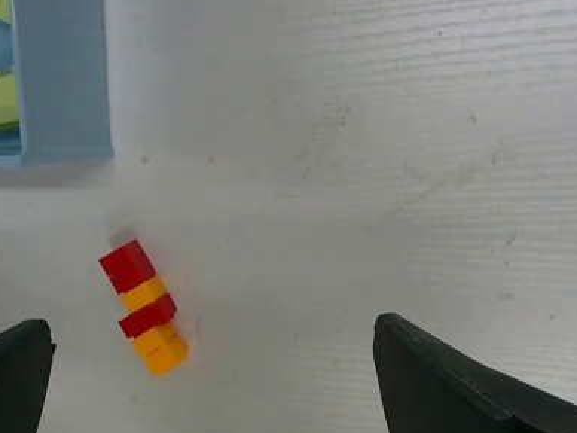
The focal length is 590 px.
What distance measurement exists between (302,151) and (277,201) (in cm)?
2.5

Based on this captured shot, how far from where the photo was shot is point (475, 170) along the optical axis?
252 mm

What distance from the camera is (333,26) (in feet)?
0.832

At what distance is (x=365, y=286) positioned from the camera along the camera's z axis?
0.266 m

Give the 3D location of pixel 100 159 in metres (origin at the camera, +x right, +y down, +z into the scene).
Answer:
(-0.091, -0.027, 0.280)

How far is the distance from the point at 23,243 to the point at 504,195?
23.2 centimetres

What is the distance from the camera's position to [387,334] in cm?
13.9

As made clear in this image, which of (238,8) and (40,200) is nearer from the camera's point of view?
(238,8)

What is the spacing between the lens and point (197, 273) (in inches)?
10.99

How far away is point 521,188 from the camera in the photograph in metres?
0.250

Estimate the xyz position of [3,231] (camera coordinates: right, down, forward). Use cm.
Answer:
(-14.9, 0.7, 29.5)

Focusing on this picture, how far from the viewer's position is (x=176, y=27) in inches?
10.43

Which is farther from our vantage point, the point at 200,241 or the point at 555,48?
the point at 200,241

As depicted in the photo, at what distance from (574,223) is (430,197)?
0.188 feet

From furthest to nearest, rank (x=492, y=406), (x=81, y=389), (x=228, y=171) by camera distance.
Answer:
(x=81, y=389), (x=228, y=171), (x=492, y=406)

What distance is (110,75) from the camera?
10.76 inches

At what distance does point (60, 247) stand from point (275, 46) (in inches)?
5.72
